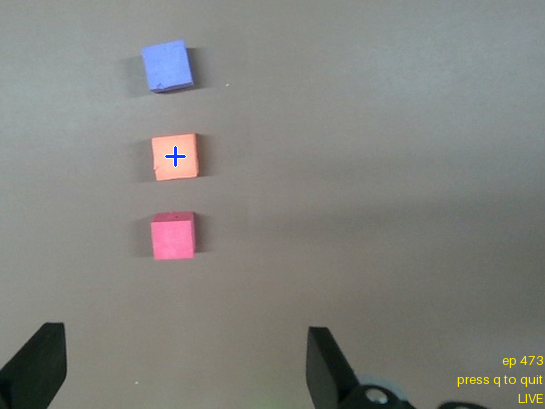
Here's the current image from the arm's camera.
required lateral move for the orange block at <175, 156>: left
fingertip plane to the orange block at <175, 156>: 43.3 centimetres
